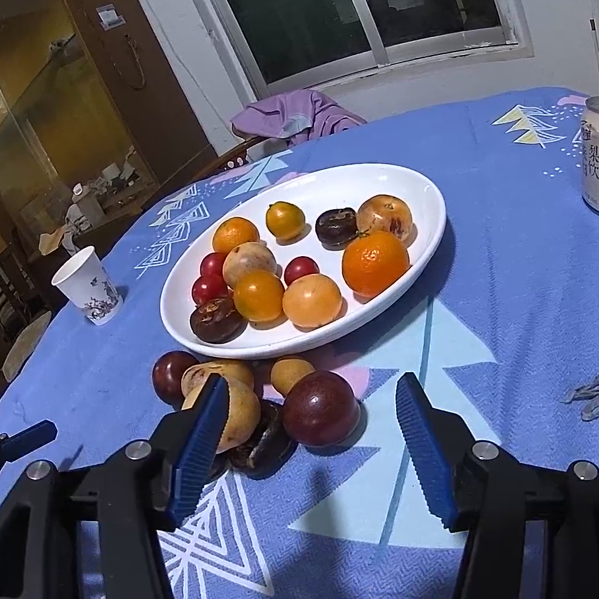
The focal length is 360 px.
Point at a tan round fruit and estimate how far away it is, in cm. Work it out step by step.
Pixel: (287, 371)
Opposite edges: (272, 386), (302, 359)
Size in pixels = √((302 − 272)² + (386 − 359)²) = 40 px
Real size ≈ 2.4 cm
Distance = focal length × real size ÷ size in pixels = 360 × 2.4 ÷ 40 = 21.6 cm
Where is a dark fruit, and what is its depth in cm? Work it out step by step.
Pixel: (319, 411)
Opposite edges: (284, 427), (353, 393)
Size in pixels = √((353 − 284)² + (427 − 393)²) = 77 px
Real size ≈ 3.8 cm
Distance = focal length × real size ÷ size in pixels = 360 × 3.8 ÷ 77 = 17.8 cm
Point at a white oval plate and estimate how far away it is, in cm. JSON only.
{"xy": [352, 184], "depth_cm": 36.7}
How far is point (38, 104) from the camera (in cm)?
106.8
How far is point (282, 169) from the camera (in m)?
0.540
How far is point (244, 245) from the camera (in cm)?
29.6
